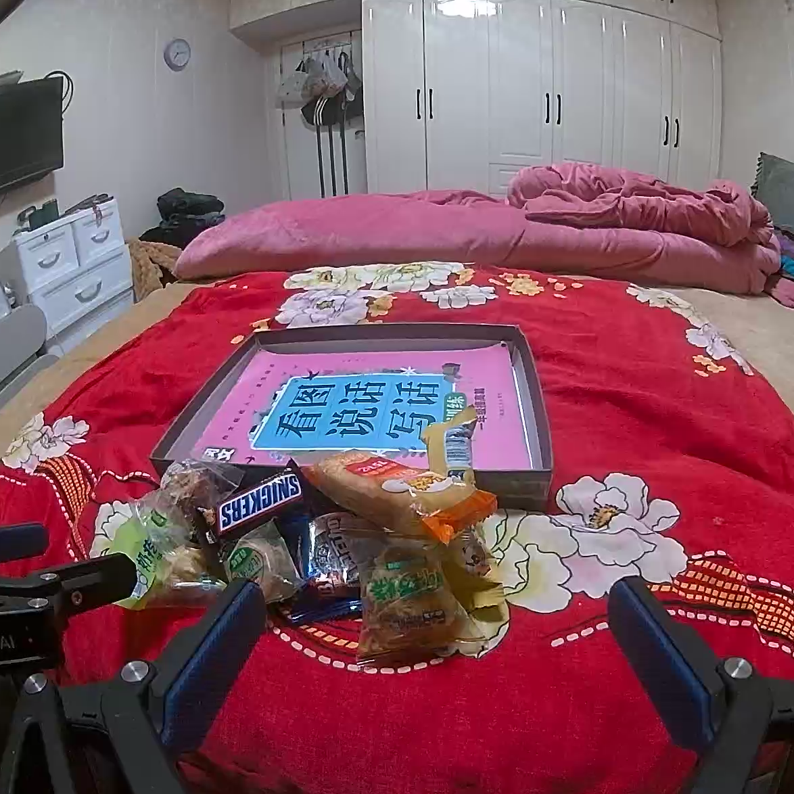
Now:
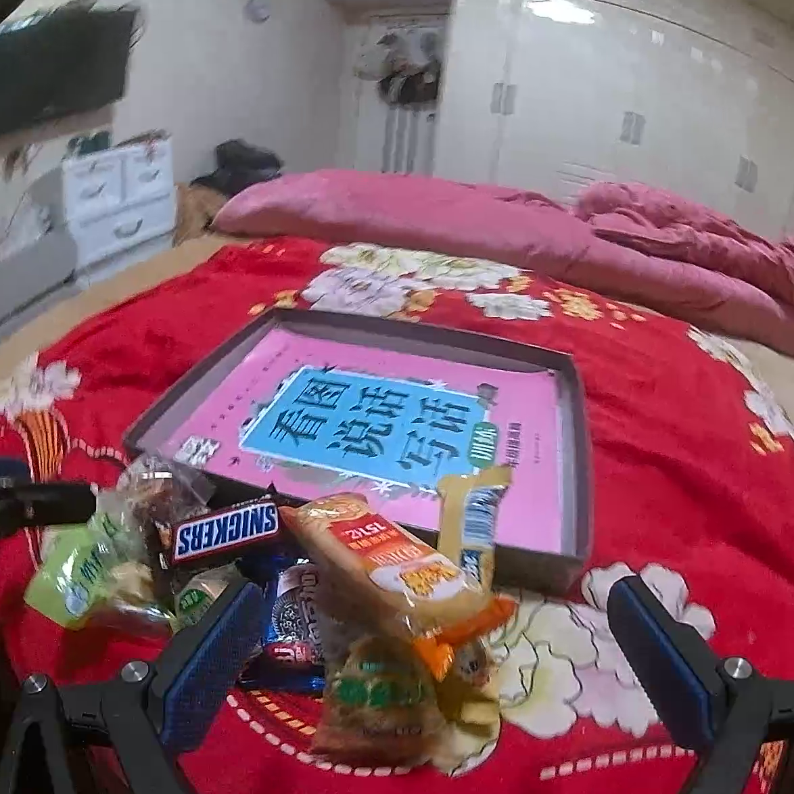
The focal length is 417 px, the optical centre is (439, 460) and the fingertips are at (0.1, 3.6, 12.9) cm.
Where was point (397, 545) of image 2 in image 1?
[399, 470]
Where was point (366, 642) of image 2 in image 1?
[387, 552]
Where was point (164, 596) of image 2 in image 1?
[212, 566]
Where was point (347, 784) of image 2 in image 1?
[393, 683]
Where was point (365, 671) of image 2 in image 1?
[391, 571]
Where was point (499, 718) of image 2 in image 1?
[506, 603]
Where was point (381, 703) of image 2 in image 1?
[408, 592]
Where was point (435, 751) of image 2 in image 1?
[460, 636]
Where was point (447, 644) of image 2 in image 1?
[447, 524]
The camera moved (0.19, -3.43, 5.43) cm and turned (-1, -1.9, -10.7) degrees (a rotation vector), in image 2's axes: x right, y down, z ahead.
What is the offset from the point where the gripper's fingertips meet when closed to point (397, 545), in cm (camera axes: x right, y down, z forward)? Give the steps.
Match in image 1: (399, 470)
Lens distortion: small
Without the rotation = (399, 470) rotated by (1, 1.9, 10.7) degrees = (412, 456)
Parallax in y = 456 - 545 = -89 px
Pixels from centre = 456 - 460 = -4 px
Depth = (focal length * move down - pixels from centre * move ahead) / parallax = (417 * (-3.43) - (-4) * 5.43) / (-89) = (-1430.31 - (-21.72)) / (-89) = -1408.59 / (-89) = 15.8 cm
Right of the camera = (x - centre x) * depth / focal length = (397 - 439) * 15.8 / 417 = -1.6 cm
Down from the camera = (y - centre y) * depth / focal length = (545 - 460) * 15.8 / 417 = 3.2 cm
From the fingertips = (right, down, depth) - fingertips = (-1.6, 3.2, 15.8) - (0.1, 3.6, 12.9) = (-1.7, -0.4, 2.9) cm
Would the fingertips close on that exact spot? no
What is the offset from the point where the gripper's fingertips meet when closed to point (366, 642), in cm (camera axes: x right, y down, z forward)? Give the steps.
Match in image 1: (387, 552)
Lens distortion: too large to triangulate
Depth ≈ 14.4 cm
Right of the camera ≈ -2.7 cm
Down from the camera ≈ 6.8 cm
From the fingertips = (right, down, depth) - fingertips = (-2.7, 6.8, 14.4) - (0.1, 3.6, 12.9) = (-2.8, 3.2, 1.5) cm
Would the fingertips close on that exact spot? no
